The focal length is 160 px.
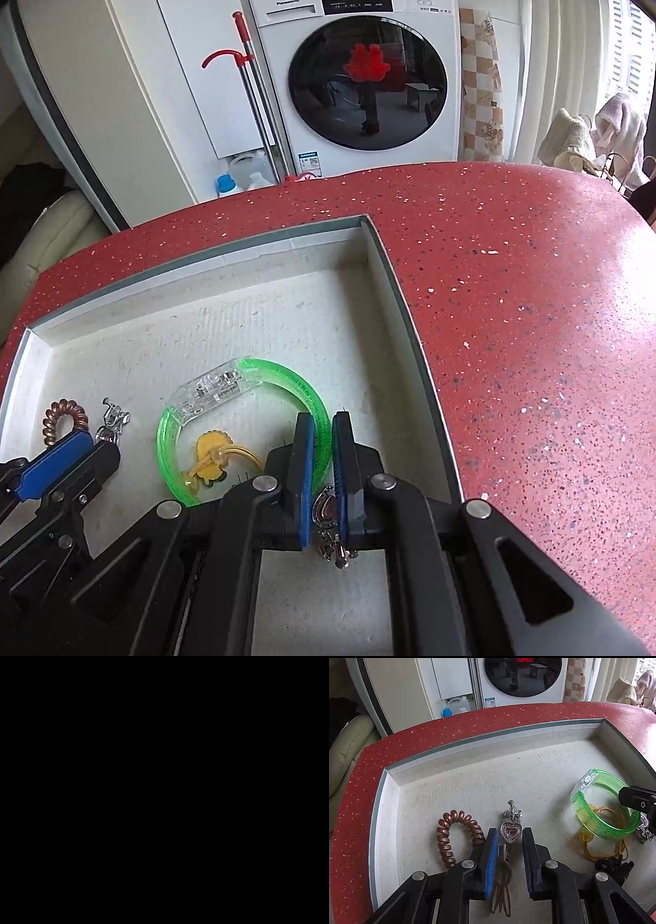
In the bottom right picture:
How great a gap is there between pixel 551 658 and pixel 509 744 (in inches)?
40.15

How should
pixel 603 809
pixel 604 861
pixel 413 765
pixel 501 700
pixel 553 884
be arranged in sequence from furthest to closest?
pixel 501 700 → pixel 413 765 → pixel 603 809 → pixel 604 861 → pixel 553 884

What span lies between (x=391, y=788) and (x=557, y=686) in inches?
46.69

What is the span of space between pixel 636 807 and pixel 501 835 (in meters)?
0.12

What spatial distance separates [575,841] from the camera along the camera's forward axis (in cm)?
12.2

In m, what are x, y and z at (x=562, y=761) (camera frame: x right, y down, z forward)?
(0.081, -0.034, 0.175)

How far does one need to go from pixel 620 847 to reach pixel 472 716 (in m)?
0.28

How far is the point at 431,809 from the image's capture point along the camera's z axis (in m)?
0.16

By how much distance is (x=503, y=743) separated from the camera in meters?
0.18

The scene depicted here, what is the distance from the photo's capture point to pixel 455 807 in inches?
6.23

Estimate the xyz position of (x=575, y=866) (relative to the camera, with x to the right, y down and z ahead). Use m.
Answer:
(0.066, 0.061, 0.110)

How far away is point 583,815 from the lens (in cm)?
11.5

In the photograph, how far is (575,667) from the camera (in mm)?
809

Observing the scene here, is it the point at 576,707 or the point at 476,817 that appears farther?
the point at 576,707

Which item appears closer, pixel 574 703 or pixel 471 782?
pixel 471 782

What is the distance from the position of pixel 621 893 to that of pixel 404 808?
199 mm

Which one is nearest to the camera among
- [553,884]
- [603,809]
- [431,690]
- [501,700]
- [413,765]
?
[553,884]

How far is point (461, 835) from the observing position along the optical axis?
0.463 ft

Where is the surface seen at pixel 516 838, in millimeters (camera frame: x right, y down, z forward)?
(18, 37, 124)

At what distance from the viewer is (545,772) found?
169 millimetres

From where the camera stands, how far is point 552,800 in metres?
0.15

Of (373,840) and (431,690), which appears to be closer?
(373,840)

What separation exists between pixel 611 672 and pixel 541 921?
1222 millimetres
